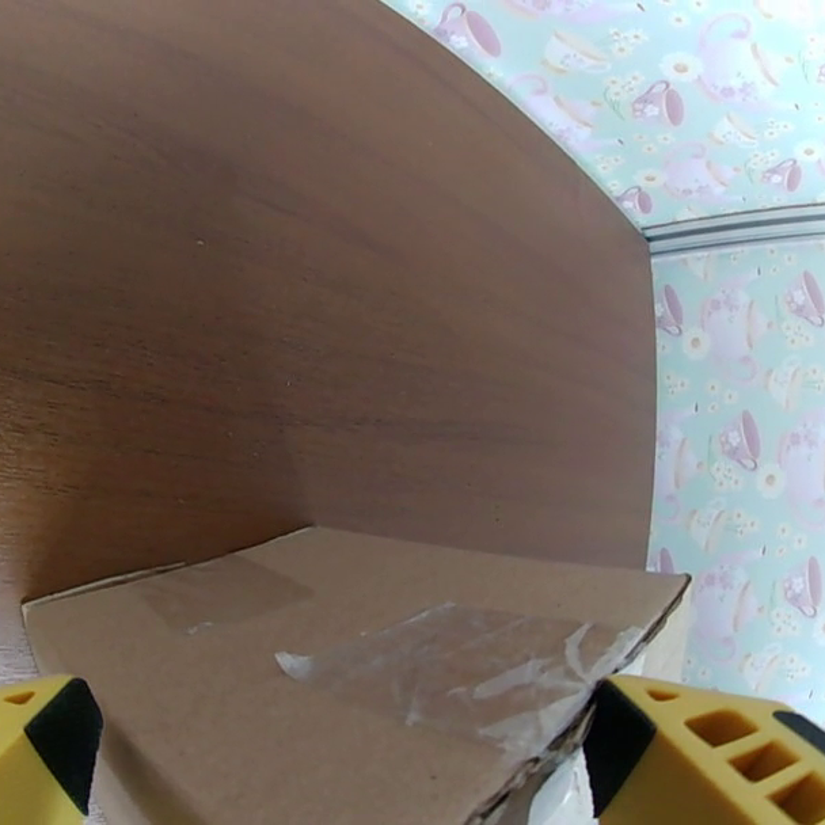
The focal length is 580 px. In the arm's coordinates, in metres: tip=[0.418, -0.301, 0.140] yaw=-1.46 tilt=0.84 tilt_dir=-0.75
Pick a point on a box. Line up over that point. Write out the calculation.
Box: pixel (318, 675)
Spot straight below the gripper: (358, 708)
Offset right in the image ≈ 0.007 m, ignoring height (the point only appears left of the landing spot because of the viewpoint)
Offset up in the image ≈ -0.002 m
Image right, in the arm's axes = (cos(yaw), sin(yaw)) = (cos(-1.46), sin(-1.46)) = (0.111, -0.994)
Image up, in the arm's axes = (-sin(yaw), cos(yaw)) = (0.994, 0.111)
Move = offset right × image right + offset up × image up = 0.007 × (0.111, -0.994) + (-0.002) × (0.994, 0.111) = (-0.001, -0.007) m
Target = tip + move = (0.418, -0.301) + (-0.001, -0.007) = (0.417, -0.308) m
Distance to move = √((-0.001)² + (-0.007)²) = 0.007 m
Lined up before moving (within 0.02 m)? 0.007 < 0.02, so yes
